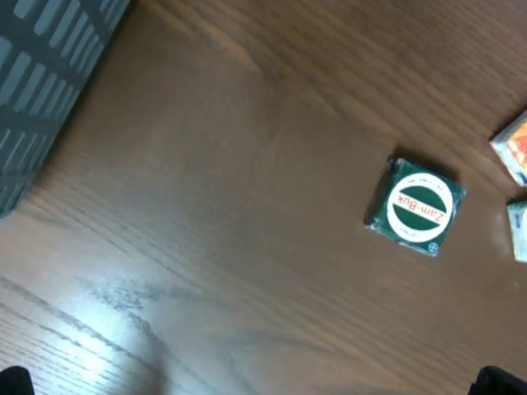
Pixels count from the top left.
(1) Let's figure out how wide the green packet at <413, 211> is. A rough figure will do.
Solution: about 6 centimetres
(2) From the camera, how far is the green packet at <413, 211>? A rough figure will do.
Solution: about 36 centimetres
